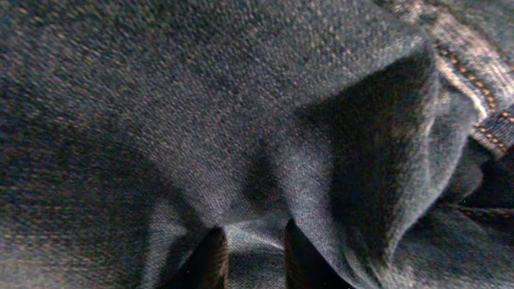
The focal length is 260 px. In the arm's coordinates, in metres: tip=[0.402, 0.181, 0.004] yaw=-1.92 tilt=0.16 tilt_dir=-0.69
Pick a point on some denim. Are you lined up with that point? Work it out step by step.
Denim: pixel (293, 124)
Where the gripper would land: (254, 227)
Gap right in the picture ≈ 0.011 m
Gap up in the picture ≈ 0.043 m
Picture right, in the arm's axes = (cos(yaw), sin(yaw)) = (cos(-1.92), sin(-1.92)) = (-0.342, -0.940)
Picture up, in the arm's axes = (-sin(yaw), cos(yaw)) = (0.940, -0.342)
Move = gap right × picture right + gap up × picture up = 0.011 × (-0.342, -0.940) + 0.043 × (0.940, -0.342) = (0.037, -0.025) m
Goal = tip + move = (0.402, 0.181) + (0.037, -0.025) = (0.439, 0.156) m
Length of the move = √(0.037² + (-0.025)²) = 0.045 m
Lined up (within 0.02 m)? 0.045 ≥ 0.02, so no
